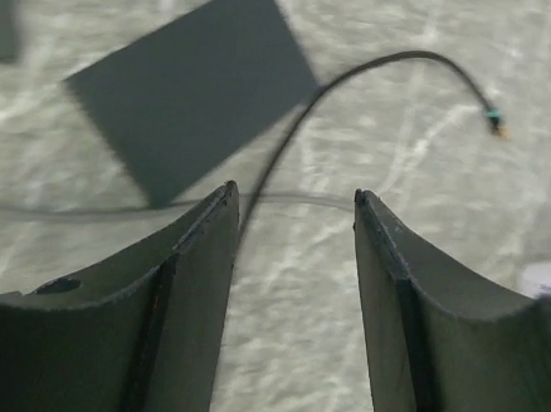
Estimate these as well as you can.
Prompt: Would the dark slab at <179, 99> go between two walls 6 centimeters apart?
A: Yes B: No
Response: B

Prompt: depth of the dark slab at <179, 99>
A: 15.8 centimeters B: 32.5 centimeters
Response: B

